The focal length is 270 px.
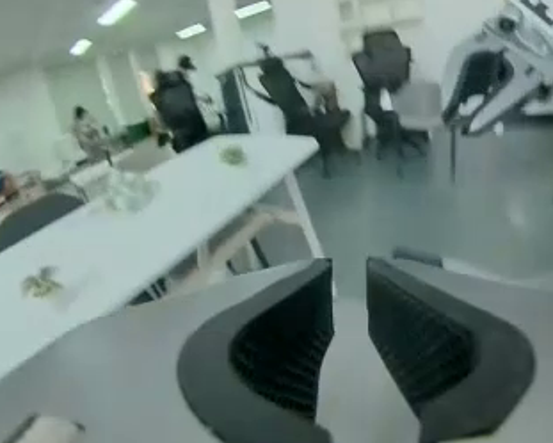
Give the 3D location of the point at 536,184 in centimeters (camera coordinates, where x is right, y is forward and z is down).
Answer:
(183.9, 139.5, -12.6)

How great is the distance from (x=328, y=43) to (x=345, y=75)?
0.483 meters

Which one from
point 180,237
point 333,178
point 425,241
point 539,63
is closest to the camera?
point 539,63

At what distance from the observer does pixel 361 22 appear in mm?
2412

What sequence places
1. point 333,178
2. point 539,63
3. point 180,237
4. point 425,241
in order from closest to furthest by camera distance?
point 539,63 → point 180,237 → point 425,241 → point 333,178

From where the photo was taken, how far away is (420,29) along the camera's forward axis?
2139mm

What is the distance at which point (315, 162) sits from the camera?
2.686 meters

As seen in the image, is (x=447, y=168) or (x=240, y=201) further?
(x=447, y=168)

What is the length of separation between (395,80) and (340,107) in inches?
30.96

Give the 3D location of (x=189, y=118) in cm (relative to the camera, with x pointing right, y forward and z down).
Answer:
(-92.2, 262.5, -99.0)

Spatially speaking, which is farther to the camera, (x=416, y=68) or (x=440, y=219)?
(x=416, y=68)

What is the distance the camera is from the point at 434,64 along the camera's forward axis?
91.10 inches

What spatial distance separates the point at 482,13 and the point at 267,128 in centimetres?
270.7

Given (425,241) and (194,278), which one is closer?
(194,278)

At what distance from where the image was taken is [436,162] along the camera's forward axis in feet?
6.744

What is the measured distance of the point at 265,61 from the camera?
230.0cm

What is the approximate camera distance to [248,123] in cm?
277.5

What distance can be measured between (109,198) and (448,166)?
90.65 inches

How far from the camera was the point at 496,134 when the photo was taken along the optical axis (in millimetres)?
2107

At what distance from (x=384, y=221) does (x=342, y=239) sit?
31.0cm

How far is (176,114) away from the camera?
8.250ft

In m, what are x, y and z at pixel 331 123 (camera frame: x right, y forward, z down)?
(0.471, 2.230, -0.850)

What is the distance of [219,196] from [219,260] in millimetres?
385
